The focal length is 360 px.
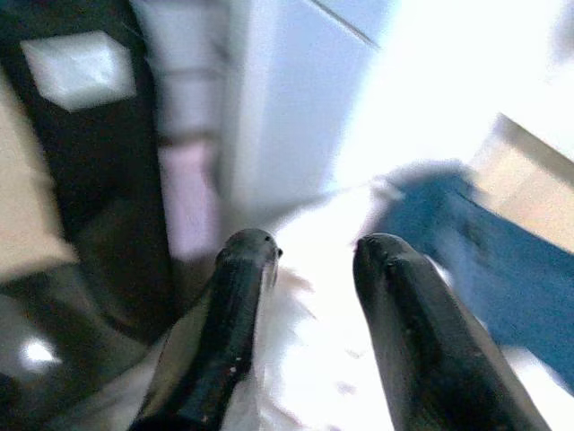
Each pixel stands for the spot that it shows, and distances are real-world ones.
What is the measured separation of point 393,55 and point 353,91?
36 mm

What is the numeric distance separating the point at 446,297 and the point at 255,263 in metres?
0.038

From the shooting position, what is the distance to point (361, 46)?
25.4 cm

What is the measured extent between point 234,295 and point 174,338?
0.012 meters

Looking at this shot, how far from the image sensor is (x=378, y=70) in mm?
265

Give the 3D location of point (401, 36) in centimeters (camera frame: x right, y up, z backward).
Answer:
(8.0, 12.2, -25.3)

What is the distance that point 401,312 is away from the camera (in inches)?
2.63

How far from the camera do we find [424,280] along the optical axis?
0.071 m

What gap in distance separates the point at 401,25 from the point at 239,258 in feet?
0.769

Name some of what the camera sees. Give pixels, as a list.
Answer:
- blue garment [465,233]

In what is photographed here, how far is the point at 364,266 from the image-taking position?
0.300ft

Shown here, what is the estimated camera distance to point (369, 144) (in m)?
0.311

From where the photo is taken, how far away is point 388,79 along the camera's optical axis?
0.905 feet

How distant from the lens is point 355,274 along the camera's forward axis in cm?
10.2

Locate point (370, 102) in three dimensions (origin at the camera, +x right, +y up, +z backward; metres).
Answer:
(0.065, 0.084, -0.283)
